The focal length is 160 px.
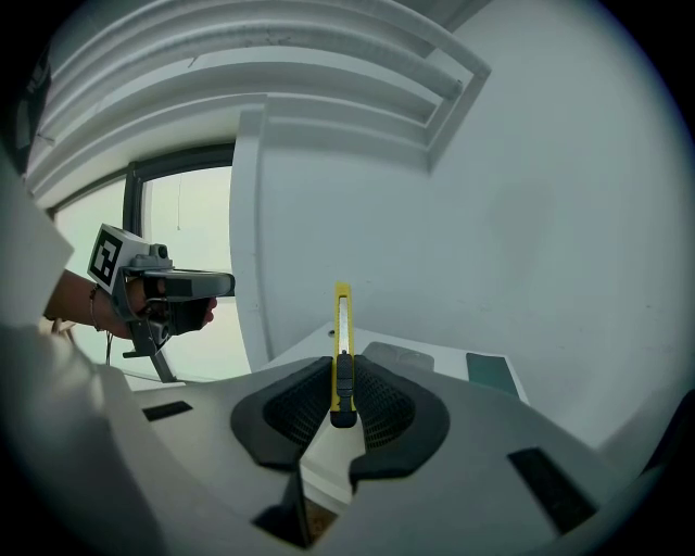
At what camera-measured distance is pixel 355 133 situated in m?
0.691

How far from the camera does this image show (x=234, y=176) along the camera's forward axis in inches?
21.39

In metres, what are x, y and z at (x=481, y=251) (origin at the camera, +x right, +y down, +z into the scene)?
(0.584, -0.104, 0.593)

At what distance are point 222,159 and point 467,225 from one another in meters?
1.379

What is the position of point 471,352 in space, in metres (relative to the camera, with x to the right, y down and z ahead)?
(0.471, 0.292, 0.499)

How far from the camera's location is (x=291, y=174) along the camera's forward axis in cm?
64.9

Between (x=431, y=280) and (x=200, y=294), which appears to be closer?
(x=200, y=294)

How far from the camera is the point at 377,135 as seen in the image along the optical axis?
28.49 inches

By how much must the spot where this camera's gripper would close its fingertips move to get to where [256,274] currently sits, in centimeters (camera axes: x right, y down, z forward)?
(-38.5, -5.8, 55.3)

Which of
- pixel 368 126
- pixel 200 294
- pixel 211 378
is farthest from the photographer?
pixel 211 378

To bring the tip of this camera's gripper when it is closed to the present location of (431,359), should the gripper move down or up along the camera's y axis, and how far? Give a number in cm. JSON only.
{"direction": "down", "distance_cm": 17.9}

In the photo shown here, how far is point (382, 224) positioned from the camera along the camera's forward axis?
32.25 inches

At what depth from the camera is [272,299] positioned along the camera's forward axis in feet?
2.380

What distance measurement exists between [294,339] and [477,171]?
1193 millimetres

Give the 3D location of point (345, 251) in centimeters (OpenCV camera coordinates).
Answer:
(-0.7, -11.6, 78.8)

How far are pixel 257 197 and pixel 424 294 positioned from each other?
104.4 cm

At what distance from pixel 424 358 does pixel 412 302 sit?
59.9 cm

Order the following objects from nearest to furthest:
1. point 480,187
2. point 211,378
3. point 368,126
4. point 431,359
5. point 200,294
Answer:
1. point 200,294
2. point 431,359
3. point 480,187
4. point 368,126
5. point 211,378

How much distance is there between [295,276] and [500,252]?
882 mm

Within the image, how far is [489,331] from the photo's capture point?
1.812 ft

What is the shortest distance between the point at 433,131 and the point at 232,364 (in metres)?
2.076

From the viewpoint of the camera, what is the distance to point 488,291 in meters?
0.570

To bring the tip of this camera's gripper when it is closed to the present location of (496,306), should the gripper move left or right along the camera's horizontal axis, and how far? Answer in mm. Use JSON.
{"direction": "right", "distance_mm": 617}

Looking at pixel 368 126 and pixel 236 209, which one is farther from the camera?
pixel 368 126

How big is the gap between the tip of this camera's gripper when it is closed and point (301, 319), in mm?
731

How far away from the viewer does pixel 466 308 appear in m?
0.679

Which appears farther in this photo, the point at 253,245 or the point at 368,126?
the point at 368,126
